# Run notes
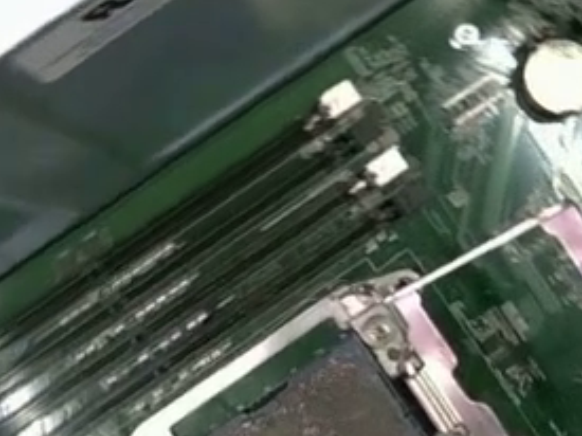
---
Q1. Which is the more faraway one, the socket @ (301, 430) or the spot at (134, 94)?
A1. the socket @ (301, 430)

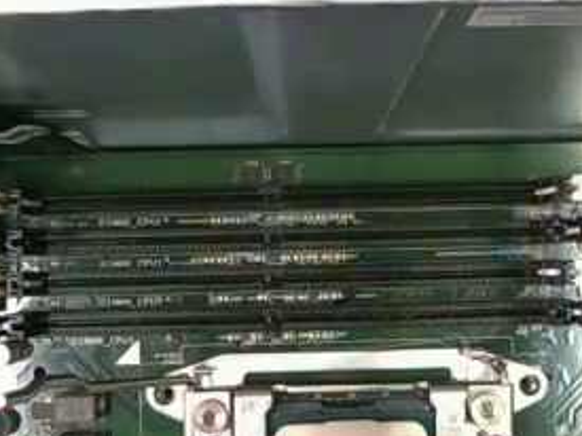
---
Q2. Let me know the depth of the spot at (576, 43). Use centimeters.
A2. 12.9 cm

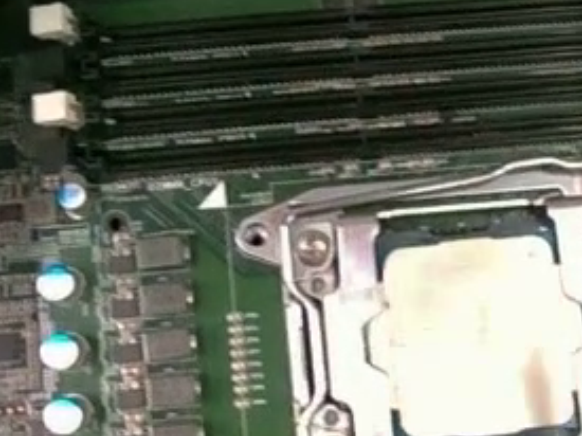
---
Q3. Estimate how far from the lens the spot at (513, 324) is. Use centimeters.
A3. 18.7 cm

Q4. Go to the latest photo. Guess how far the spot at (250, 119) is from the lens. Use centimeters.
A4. 20.1 cm

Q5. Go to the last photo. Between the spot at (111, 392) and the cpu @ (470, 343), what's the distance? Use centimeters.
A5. 8.2 cm

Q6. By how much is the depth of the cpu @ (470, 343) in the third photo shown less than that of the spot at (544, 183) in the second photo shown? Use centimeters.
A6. 2.9 cm

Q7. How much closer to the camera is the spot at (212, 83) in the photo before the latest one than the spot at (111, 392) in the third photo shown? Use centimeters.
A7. 3.1 cm

